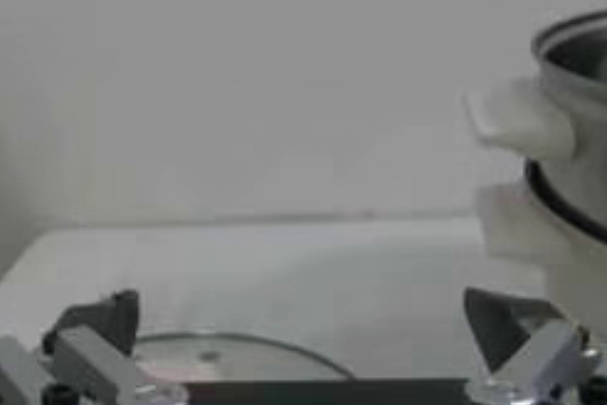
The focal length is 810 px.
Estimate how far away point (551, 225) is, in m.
0.40
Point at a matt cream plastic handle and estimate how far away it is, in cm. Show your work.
Position in the image: (519, 124)
Edge pixels: (477, 139), (564, 112)
Size in the image = sqrt((564 - 477)^2 + (139 - 112)^2) = 91 px
True size ≈ 4.3 cm
Distance from the camera = focal length * true size / size in the image = 810 * 4.3 / 91 = 38.3 cm
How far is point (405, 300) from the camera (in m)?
0.62
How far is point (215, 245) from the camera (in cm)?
74.2
